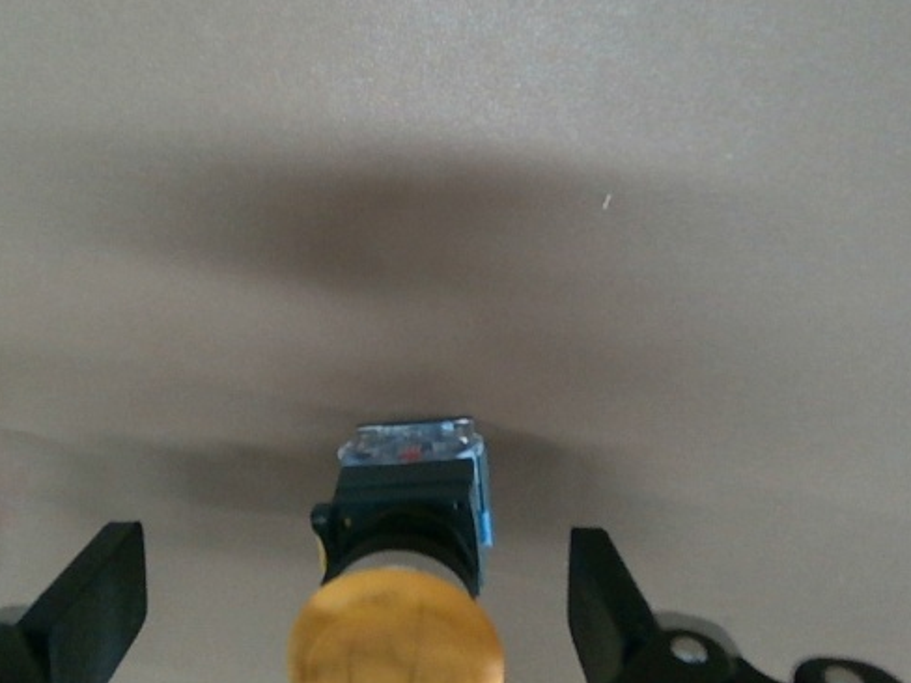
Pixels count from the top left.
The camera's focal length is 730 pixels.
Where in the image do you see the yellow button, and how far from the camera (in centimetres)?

(394, 648), 12.2 cm

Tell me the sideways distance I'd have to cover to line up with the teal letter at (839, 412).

not in this picture

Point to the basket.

can't see any basket

